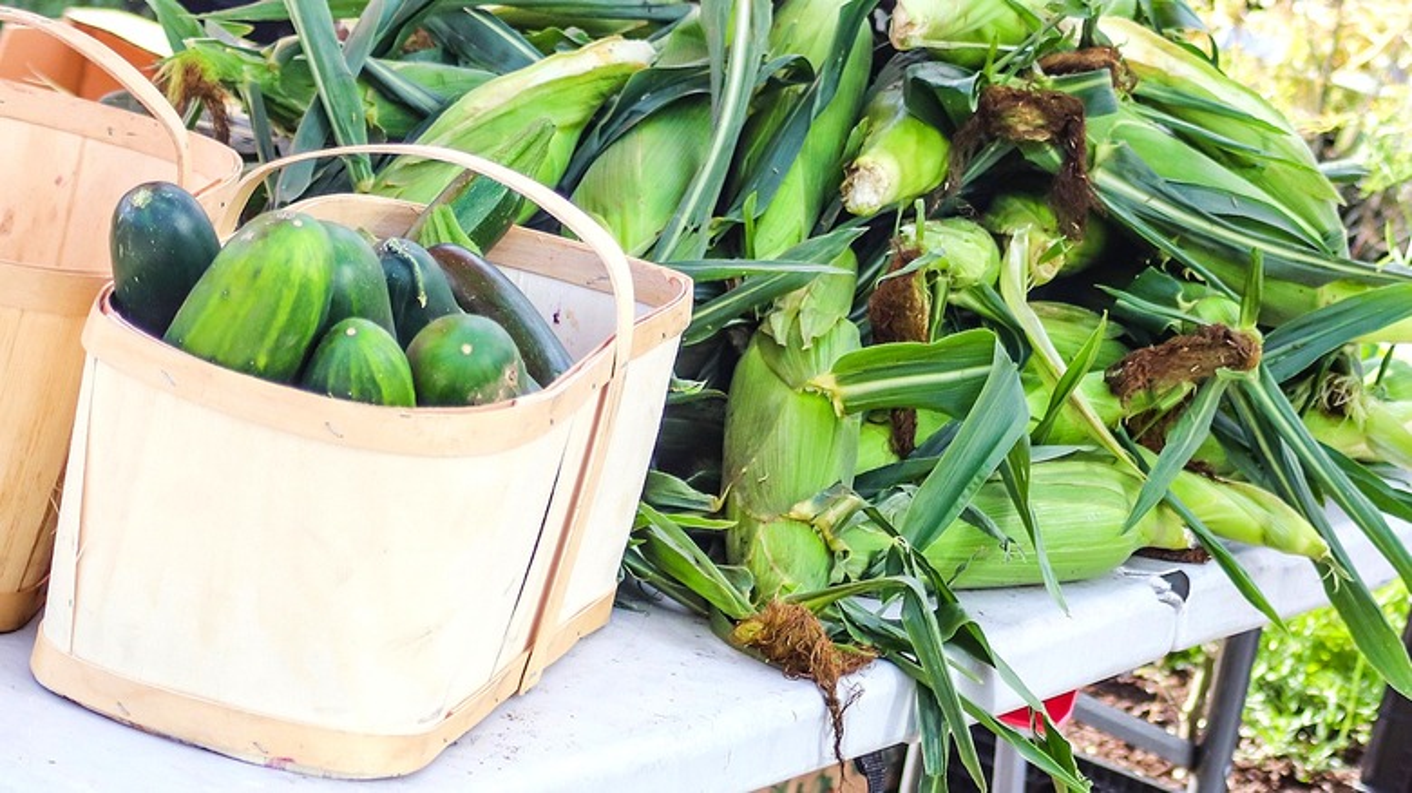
the dark green cucumber at (x=261, y=297) depth value = 3.7 feet
the wooden bushel basket at (x=352, y=520) compared to the green corn leaf at (x=1043, y=341), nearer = the wooden bushel basket
the ear of corn at (x=781, y=429)-the basket handle at (x=502, y=176) closer to camera = the basket handle
farther from viewpoint the spot at pixel (x=777, y=484) vs the spot at pixel (x=438, y=638) = the spot at pixel (x=777, y=484)
farther target (the spot at pixel (x=37, y=176), the spot at pixel (x=600, y=152)) = the spot at pixel (x=600, y=152)
real distance the dark green cucumber at (x=261, y=297) to the ear of corn at (x=781, y=429) = 1.6 feet
Euclidean distance the green corn leaf at (x=1043, y=341) to the basket handle at (x=502, y=176) = 1.8 feet
